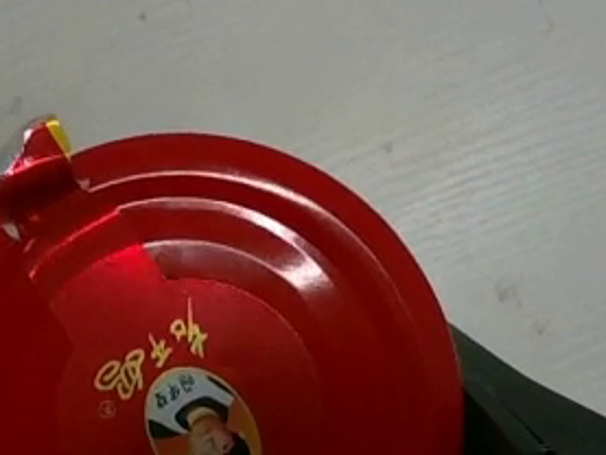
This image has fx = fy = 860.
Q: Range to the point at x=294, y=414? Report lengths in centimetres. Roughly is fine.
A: 9
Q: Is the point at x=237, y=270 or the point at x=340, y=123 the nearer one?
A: point at x=237, y=270
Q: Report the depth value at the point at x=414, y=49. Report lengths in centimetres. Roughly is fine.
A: 25
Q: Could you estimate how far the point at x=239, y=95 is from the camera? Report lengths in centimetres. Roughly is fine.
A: 25
